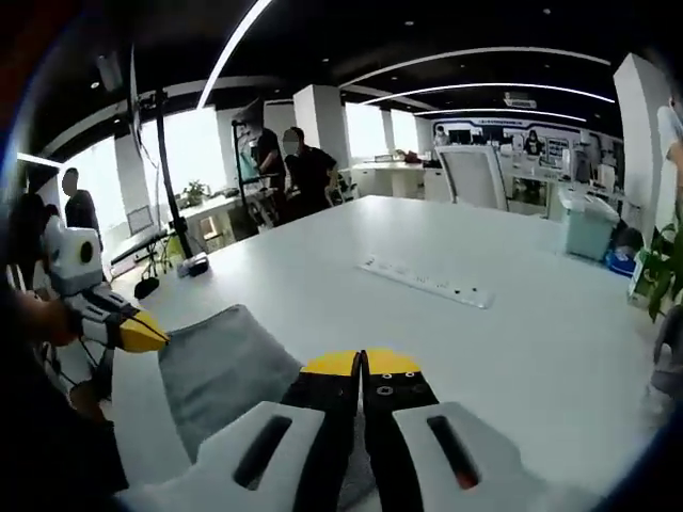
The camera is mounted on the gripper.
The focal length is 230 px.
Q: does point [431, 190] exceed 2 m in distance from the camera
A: yes
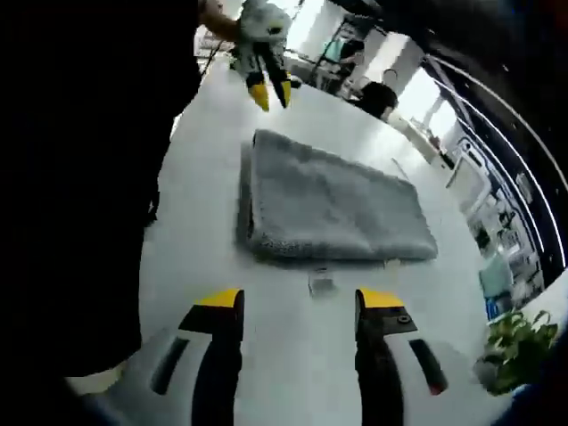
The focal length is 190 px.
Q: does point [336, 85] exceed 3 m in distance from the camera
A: no
